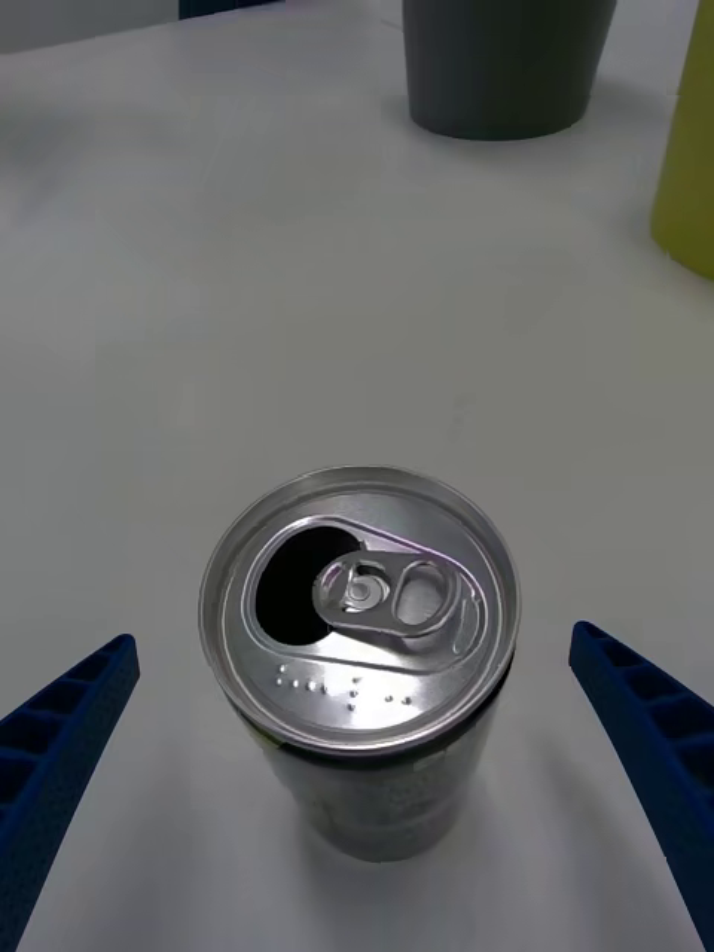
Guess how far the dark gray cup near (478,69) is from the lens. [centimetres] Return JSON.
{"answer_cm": 44.2}

